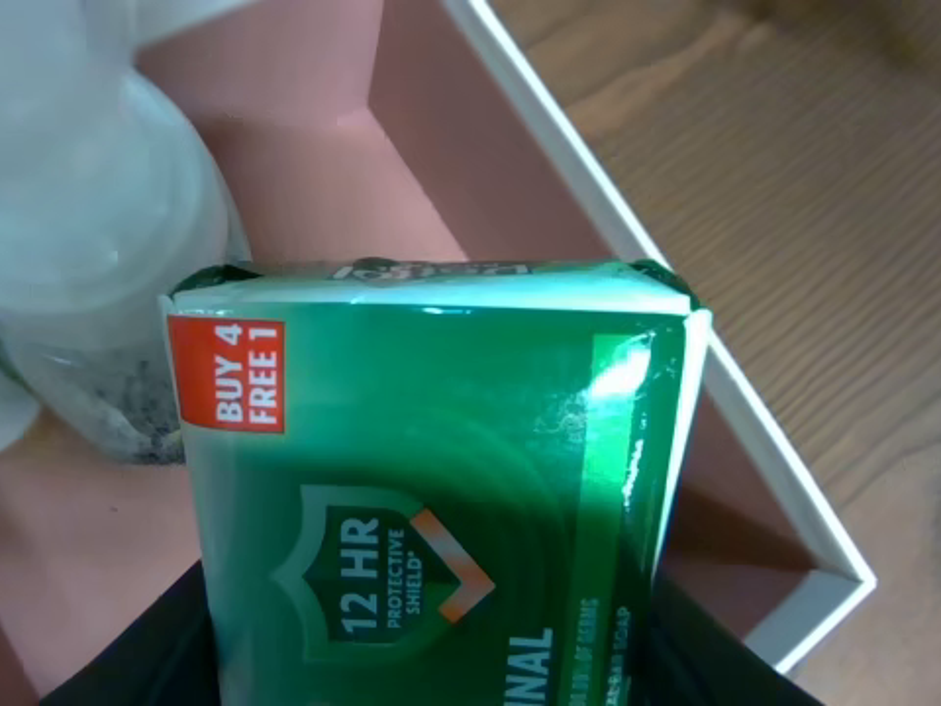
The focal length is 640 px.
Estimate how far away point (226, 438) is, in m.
0.063
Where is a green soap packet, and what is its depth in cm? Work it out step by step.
Position in the image: (436, 408)
Edges: (193, 482), (675, 482)
Span in pixels = 675 − 193 = 482 px
Real span ≈ 4.9 cm
Distance = focal length × real span / span in pixels = 640 × 4.9 / 482 = 6.5 cm
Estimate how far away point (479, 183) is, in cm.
18.8
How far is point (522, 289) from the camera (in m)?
0.061
